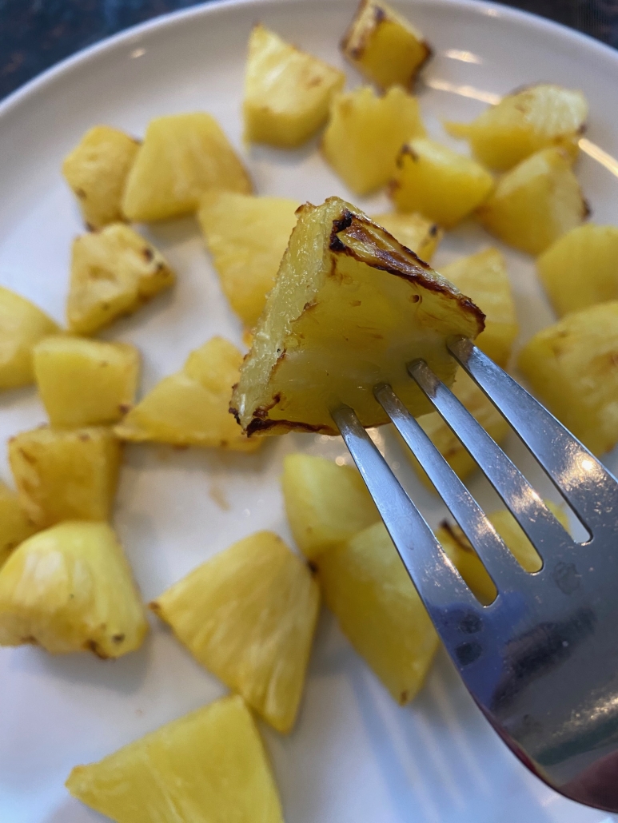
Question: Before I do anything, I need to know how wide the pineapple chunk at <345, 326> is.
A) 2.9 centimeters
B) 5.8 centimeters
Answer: A

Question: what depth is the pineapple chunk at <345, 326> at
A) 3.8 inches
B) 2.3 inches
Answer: A

